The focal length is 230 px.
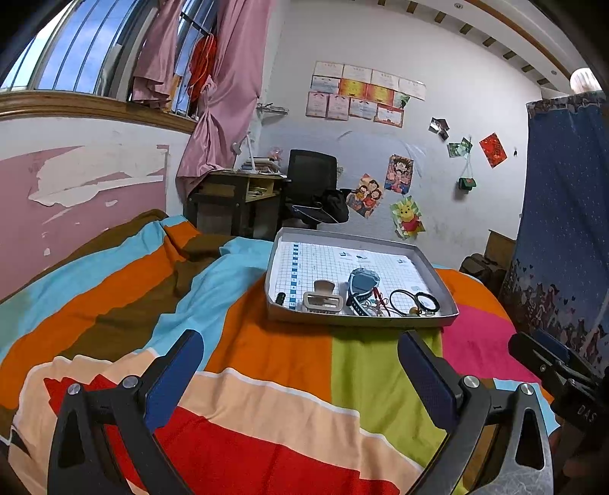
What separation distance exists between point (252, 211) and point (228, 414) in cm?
217.0

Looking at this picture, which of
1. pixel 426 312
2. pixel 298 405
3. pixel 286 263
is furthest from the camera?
pixel 286 263

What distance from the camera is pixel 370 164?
78.83 inches

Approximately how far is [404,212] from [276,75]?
192.5 cm

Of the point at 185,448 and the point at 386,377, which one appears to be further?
the point at 386,377

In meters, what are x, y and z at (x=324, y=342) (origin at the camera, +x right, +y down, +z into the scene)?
(0.035, 0.114, 0.338)

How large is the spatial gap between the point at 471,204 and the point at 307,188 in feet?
5.680

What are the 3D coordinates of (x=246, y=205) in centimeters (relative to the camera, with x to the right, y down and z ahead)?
(-28.8, -32.0, 120.0)

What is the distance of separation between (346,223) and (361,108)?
1.177 metres

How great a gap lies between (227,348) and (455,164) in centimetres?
252.3

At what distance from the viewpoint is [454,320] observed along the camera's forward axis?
358 millimetres

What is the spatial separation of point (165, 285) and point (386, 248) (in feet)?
1.950

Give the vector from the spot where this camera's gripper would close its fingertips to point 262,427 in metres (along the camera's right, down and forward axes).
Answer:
(-0.043, 0.148, 0.085)

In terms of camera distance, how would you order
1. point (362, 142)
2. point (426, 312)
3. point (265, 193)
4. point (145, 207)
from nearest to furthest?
1. point (426, 312)
2. point (145, 207)
3. point (265, 193)
4. point (362, 142)

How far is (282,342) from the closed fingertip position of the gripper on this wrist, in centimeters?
21.8

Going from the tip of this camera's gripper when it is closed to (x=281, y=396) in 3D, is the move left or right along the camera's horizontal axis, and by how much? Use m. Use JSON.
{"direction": "left", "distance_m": 0.024}

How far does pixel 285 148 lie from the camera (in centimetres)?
206.3

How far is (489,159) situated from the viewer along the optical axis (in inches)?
67.59

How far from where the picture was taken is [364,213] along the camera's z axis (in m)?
2.165

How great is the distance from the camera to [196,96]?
996mm

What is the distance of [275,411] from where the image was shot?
0.238 m

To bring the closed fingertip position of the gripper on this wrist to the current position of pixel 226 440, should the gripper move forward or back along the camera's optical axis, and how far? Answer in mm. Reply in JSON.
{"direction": "forward", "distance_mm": 60}

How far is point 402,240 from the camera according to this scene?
2.188 m

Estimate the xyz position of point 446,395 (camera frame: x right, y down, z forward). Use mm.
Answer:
(50, 44, 60)

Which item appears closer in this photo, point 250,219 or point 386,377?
point 386,377

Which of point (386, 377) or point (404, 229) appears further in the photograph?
point (404, 229)

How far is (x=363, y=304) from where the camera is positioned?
395 millimetres
